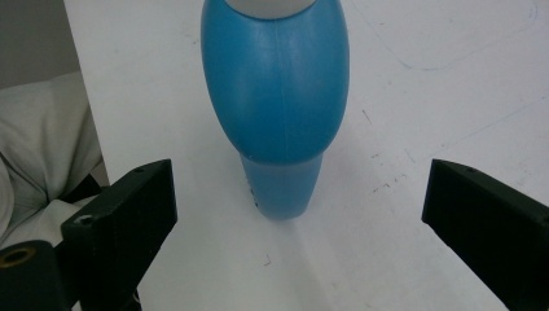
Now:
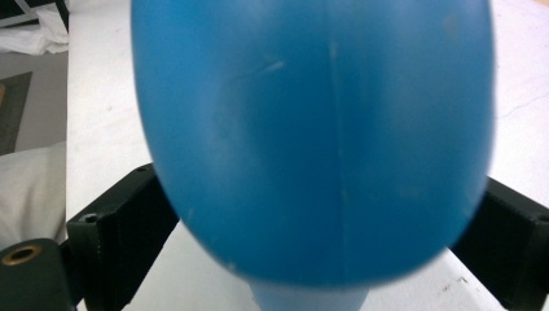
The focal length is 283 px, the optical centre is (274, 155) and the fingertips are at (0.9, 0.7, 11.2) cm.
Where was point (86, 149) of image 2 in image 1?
[103, 88]
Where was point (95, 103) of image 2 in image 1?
[101, 45]
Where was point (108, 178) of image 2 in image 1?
[127, 113]
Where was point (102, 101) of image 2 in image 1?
[108, 44]
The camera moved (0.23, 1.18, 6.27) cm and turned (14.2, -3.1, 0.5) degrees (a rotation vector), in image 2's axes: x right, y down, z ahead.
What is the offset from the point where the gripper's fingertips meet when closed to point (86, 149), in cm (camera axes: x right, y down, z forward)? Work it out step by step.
Match in image 1: (103, 88)
Lens distortion: small
Without the rotation = (103, 88) rotated by (-14.2, 3.1, -0.5) degrees = (127, 162)
Disparity in x = 127 - 86 = 41 px
Pixels from centre = 127 - 274 = -147 px
Depth = (focal length * move right - pixels from centre * move ahead) / disparity = (283 * 0.23 - (-147) * 6.27) / 41 = (65.09 - (-921.69)) / 41 = 986.78 / 41 = 24.1 cm
Right of the camera ~ -16.2 cm
Down from the camera ~ -0.5 cm
Offset = (right, down, depth) - fingertips = (-16.2, -0.5, 24.1) - (0.9, 0.7, 11.2) = (-17.1, -1.2, 12.9) cm
Between the fingers? no
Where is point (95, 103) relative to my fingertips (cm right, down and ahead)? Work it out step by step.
Match in image 1: (101, 45)
Lens distortion: small
Without the rotation = (101, 45) rotated by (-14.2, 3.1, -0.5) degrees = (130, 123)
Disparity in x = 130 - 95 = 35 px
Pixels from centre = 130 - 274 = -144 px
Depth = (focal length * move right - pixels from centre * move ahead) / disparity = (283 * 0.23 - (-144) * 6.27) / 35 = (65.09 - (-902.88)) / 35 = 967.97 / 35 = 27.7 cm
Right of the camera ~ -17.7 cm
Down from the camera ~ -5.2 cm
Offset = (right, down, depth) - fingertips = (-17.7, -5.2, 27.7) - (0.9, 0.7, 11.2) = (-18.6, -5.9, 16.5) cm
Between the fingers? no
